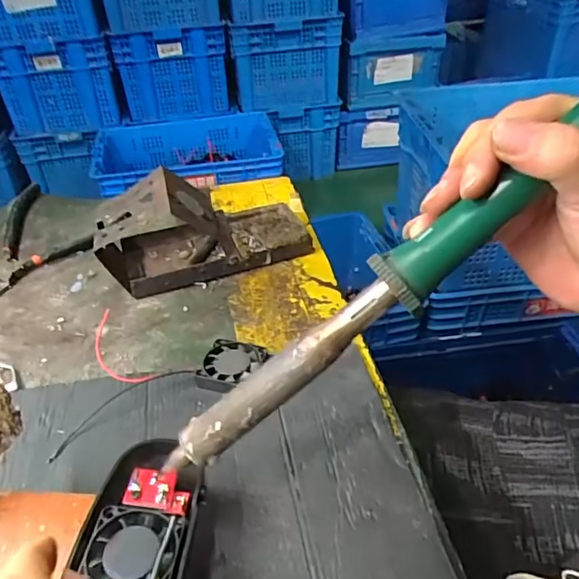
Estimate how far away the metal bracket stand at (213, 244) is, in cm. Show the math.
Edges: (95, 256), (287, 207)
Physical size ≈ 17.1 cm
Size in pixels = √((287 − 95)² + (256 − 207)²) = 198 px
Focal length ≈ 530 px
Depth = focal length × physical size ÷ size in pixels = 530 × 17.1 ÷ 198 = 45.8 cm
